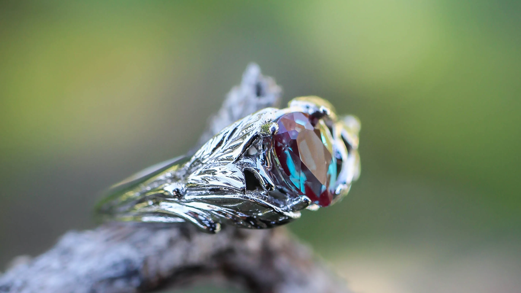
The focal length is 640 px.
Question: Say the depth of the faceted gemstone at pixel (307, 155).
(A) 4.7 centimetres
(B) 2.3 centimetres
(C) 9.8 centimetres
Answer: (A)

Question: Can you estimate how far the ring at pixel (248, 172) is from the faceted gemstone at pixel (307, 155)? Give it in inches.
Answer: 0.2 inches

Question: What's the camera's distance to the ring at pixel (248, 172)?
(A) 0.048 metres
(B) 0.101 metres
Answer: (A)

